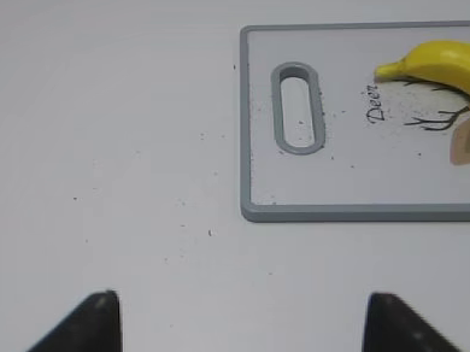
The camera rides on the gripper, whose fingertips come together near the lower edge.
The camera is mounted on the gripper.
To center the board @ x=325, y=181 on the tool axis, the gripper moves 0.07 meters right and 0.08 meters down.
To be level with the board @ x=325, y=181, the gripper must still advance 0.31 meters.
